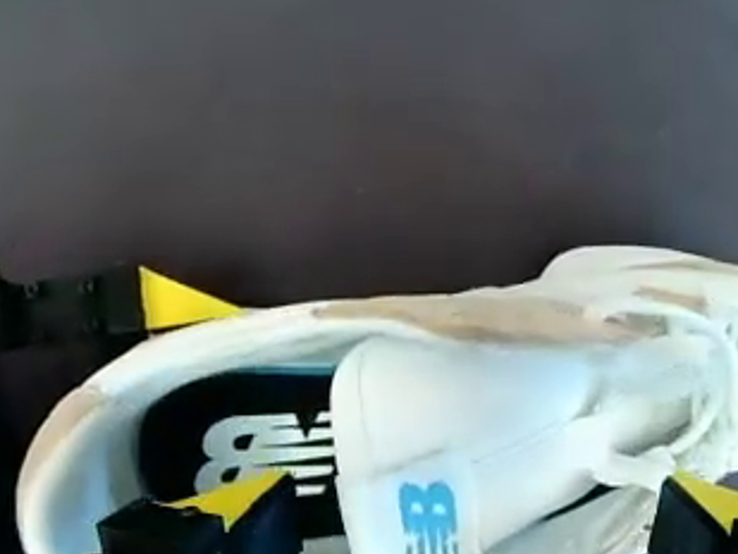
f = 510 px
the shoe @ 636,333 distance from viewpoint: 110 mm
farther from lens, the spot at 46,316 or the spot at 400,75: the spot at 400,75
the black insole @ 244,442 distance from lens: 157 mm
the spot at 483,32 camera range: 208 mm
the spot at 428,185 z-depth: 205 mm
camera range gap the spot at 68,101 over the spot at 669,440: 86 mm
